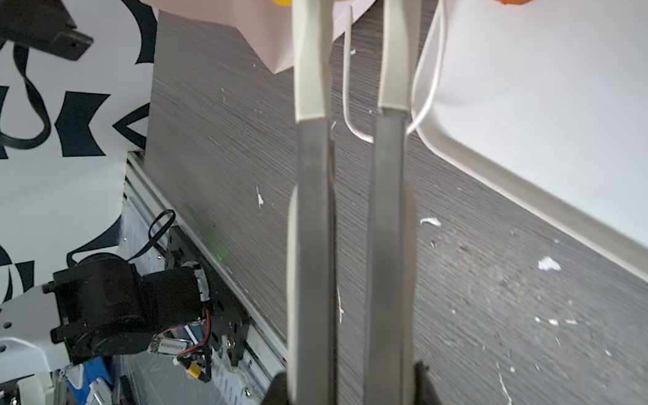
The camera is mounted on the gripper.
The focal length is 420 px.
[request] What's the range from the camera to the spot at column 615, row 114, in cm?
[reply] ~18.3 centimetres
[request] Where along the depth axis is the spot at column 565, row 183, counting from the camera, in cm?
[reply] ~20.4 centimetres
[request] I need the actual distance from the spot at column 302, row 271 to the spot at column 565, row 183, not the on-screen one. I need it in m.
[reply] ~0.183 metres
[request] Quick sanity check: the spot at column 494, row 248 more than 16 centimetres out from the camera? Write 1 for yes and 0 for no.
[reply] 1
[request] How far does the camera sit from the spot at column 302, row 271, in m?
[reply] ~0.074 metres
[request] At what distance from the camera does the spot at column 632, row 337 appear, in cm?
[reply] ~19.3 centimetres
